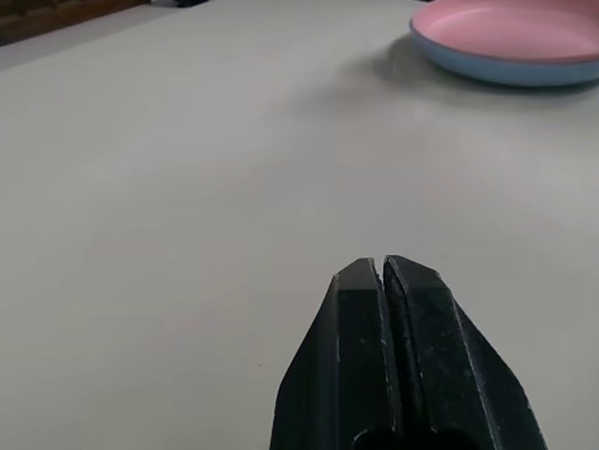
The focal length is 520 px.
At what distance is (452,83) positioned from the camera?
1.260 ft

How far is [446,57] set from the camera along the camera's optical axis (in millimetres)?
382

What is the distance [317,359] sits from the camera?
0.068 m

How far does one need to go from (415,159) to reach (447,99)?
0.295 ft

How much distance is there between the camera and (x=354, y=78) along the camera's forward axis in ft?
1.310

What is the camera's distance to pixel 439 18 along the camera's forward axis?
474 mm

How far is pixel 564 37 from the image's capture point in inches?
17.35

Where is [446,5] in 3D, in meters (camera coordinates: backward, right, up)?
(-0.485, 0.142, 0.212)

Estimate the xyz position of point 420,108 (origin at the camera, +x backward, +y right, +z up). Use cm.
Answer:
(-35.1, 8.4, 8.1)

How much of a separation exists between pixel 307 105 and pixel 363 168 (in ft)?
0.308

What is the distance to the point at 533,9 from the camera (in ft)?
1.581

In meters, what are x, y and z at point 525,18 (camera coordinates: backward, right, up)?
(-0.479, 0.218, 0.199)

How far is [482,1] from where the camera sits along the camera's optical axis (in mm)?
495

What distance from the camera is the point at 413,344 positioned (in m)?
0.066
